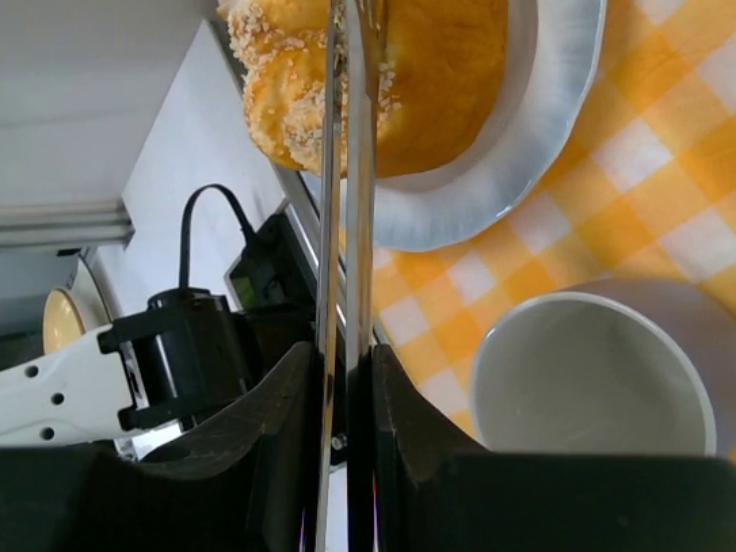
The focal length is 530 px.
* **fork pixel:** Not in view.
